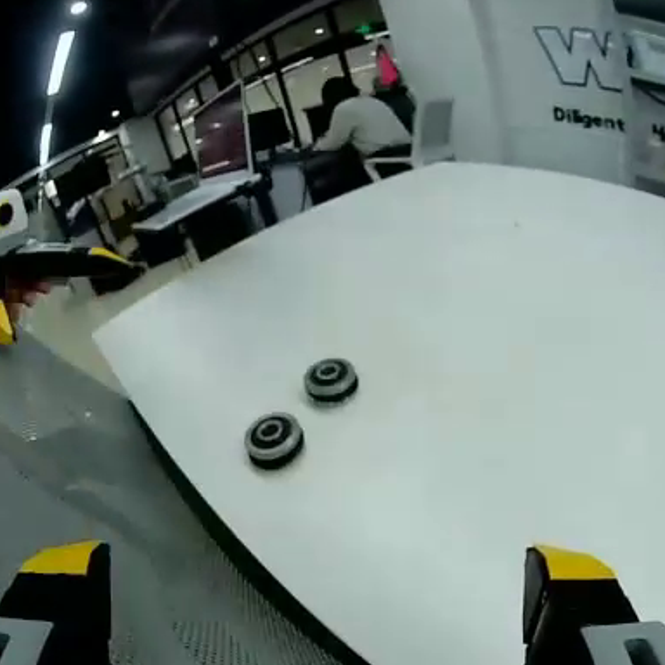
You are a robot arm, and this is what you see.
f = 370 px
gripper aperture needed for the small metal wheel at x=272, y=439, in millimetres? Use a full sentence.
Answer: The width across the small metal wheel at x=272, y=439 works out to 40 mm.
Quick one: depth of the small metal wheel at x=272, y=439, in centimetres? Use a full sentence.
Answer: The small metal wheel at x=272, y=439 appears at a camera distance of 24.8 cm.
